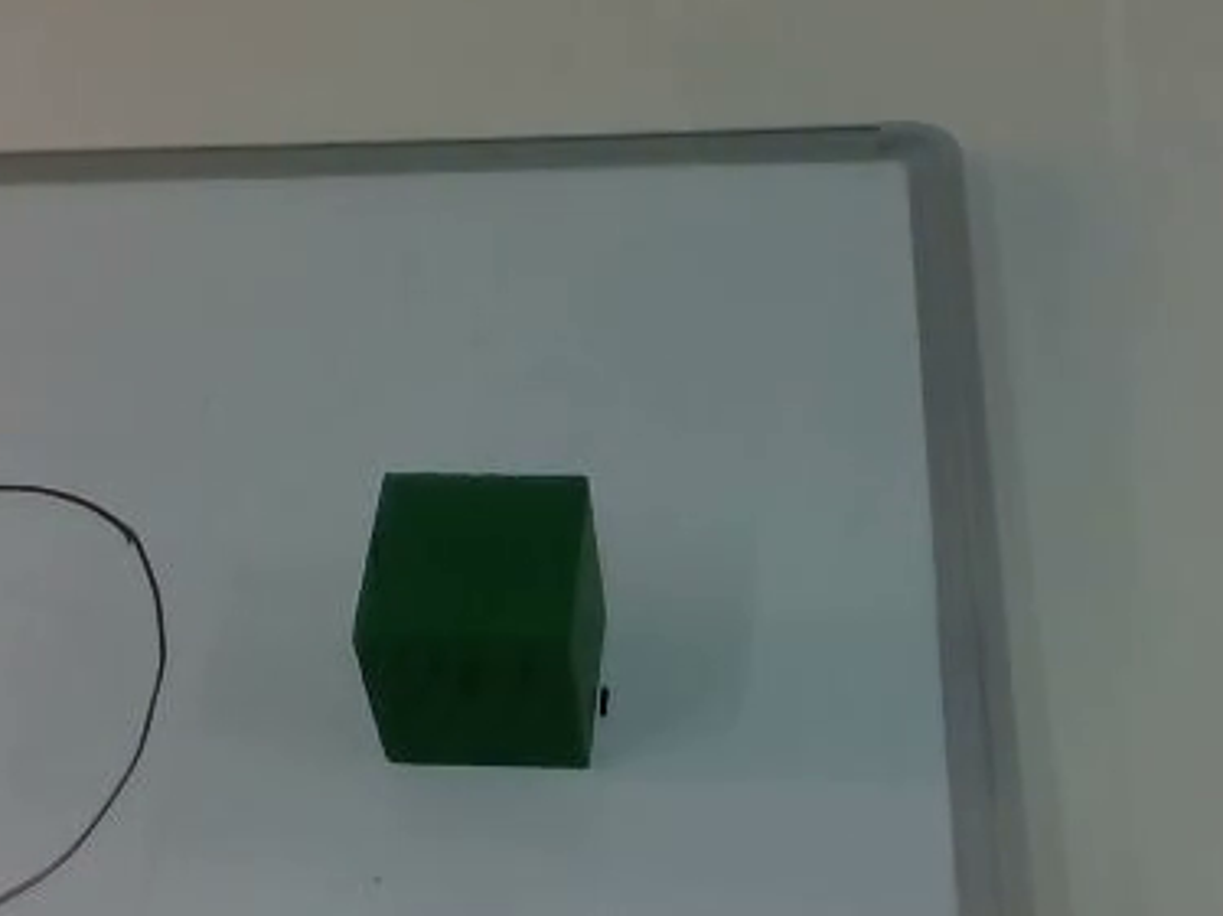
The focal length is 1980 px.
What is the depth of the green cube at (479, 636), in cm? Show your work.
Physical size ≈ 6.8 cm
Edges: (476, 762), (483, 472)
Size in pixels = sqrt((483 - 476)^2 + (762 - 472)^2) = 290 px
Depth = focal length * physical size / size in pixels = 1980 * 6.8 / 290 = 46.4 cm
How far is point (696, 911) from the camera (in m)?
0.439
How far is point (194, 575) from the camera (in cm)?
51.5
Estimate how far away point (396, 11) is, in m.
0.684
